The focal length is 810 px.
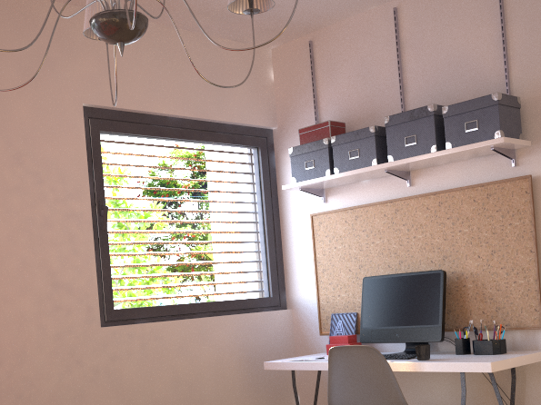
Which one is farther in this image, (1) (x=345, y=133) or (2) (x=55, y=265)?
(1) (x=345, y=133)

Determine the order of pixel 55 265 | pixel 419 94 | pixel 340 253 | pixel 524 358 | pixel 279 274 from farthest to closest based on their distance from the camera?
pixel 279 274, pixel 340 253, pixel 419 94, pixel 55 265, pixel 524 358

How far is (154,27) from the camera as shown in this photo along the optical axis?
5160mm

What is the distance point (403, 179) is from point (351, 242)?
57 centimetres

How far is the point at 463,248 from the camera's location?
4635mm

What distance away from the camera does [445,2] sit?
15.9 ft

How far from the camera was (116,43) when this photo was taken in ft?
7.90

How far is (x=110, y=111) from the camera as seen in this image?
4895 millimetres

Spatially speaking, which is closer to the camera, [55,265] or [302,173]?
[55,265]

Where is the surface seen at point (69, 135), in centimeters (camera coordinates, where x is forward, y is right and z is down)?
(461, -113, -37)

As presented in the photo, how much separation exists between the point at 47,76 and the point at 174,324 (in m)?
1.62

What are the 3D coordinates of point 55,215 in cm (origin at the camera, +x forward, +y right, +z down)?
(447, -119, 7)

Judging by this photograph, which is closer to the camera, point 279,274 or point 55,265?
point 55,265

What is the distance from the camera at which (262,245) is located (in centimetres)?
565

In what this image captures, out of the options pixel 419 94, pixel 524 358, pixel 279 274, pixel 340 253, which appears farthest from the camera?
pixel 279 274

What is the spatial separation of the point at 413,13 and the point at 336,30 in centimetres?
60

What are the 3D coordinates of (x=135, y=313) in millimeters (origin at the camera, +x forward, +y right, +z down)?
(4792, -815, 667)

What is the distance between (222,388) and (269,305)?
740 millimetres

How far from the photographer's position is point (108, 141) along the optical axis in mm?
4880

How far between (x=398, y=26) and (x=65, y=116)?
2.07m

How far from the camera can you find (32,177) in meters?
4.41

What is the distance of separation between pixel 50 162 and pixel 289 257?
1901mm

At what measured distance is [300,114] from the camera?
5656mm
